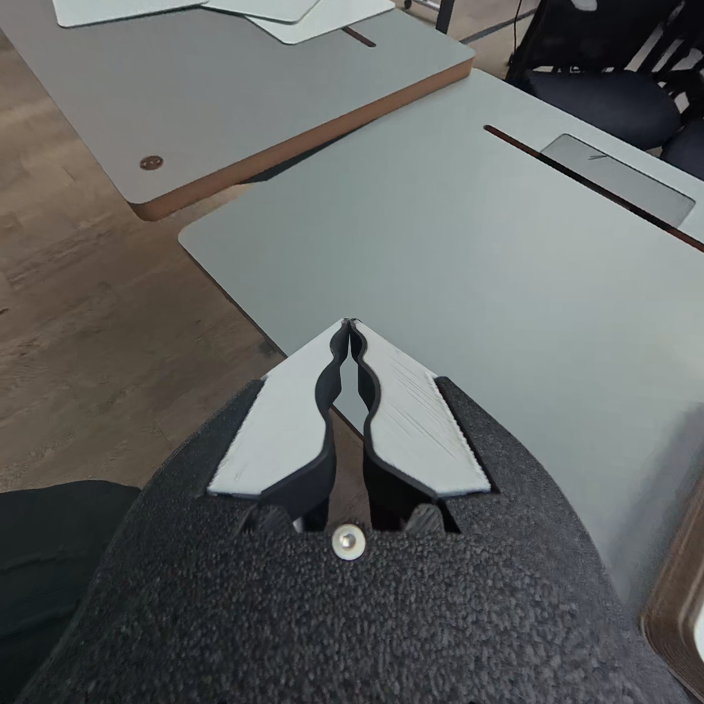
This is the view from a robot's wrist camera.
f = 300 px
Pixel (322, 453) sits 7 centimetres from the camera.
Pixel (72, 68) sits 56 centimetres from the camera.
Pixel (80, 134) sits 48 centimetres from the camera.
